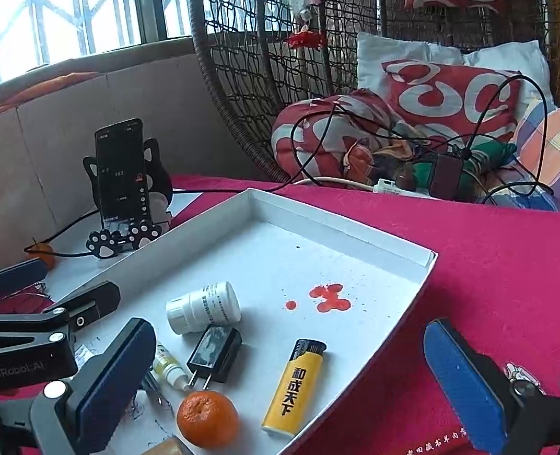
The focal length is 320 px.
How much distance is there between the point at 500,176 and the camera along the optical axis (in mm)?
515

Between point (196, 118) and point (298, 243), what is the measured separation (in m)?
0.53

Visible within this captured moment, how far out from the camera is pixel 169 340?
0.877 ft

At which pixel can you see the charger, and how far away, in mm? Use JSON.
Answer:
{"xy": [213, 353], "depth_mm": 227}

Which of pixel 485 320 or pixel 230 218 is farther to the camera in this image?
pixel 230 218

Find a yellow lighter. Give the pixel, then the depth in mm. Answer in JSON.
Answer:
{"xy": [295, 387], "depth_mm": 201}

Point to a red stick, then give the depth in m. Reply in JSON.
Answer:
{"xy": [423, 447], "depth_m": 0.148}

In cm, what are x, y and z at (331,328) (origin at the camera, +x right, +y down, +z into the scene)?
(4.3, 8.5, 25.7)

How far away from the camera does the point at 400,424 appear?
0.577 ft

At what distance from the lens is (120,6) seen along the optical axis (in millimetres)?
666

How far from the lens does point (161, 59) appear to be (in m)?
0.63

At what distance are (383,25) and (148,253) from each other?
36.24 inches

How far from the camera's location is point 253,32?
63.9cm

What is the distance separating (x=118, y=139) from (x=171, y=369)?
1.030 ft

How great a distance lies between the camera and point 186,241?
0.36 meters

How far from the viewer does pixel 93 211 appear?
51.8cm

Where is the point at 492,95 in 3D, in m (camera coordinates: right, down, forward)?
(0.530, -0.332, 0.628)

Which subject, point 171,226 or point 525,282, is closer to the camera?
point 525,282

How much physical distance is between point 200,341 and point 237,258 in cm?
13.2
